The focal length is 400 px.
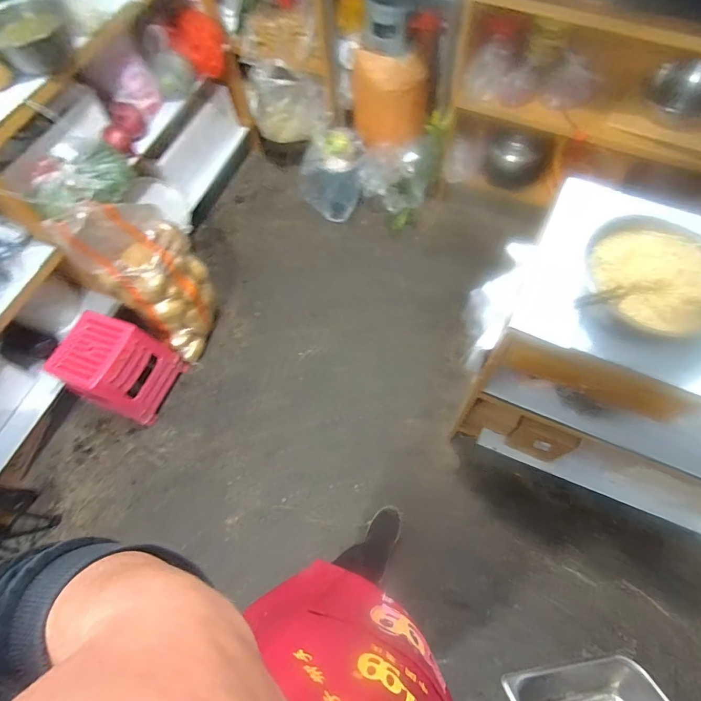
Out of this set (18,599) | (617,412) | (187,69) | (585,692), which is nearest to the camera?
(18,599)

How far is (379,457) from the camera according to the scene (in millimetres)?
1444

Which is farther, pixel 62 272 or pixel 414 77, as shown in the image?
pixel 414 77

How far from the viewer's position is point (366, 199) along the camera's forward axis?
1.867m

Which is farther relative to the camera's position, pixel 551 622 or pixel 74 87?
pixel 74 87

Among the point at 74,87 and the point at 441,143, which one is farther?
the point at 441,143

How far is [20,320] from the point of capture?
1347 mm

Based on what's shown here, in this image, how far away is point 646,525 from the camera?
121.5 cm

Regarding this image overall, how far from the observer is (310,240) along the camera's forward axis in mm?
1913

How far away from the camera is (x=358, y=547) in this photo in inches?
46.28

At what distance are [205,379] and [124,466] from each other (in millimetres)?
416

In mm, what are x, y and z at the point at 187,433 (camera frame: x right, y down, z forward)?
(-593, 314, 1494)

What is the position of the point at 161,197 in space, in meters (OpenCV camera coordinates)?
(-0.790, -0.636, 1.802)

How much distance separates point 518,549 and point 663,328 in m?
0.943

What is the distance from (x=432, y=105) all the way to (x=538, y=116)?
0.482 metres

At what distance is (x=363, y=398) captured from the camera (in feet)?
5.002

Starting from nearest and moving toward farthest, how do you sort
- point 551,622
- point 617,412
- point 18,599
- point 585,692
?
point 18,599 → point 585,692 → point 617,412 → point 551,622

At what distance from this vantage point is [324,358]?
1.650m

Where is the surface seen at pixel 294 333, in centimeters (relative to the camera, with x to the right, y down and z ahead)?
(-22.8, -6.5, 171.8)

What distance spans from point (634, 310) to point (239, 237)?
1699 mm

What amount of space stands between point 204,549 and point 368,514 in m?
0.567

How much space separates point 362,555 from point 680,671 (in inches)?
40.19

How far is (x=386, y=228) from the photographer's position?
1.898 m
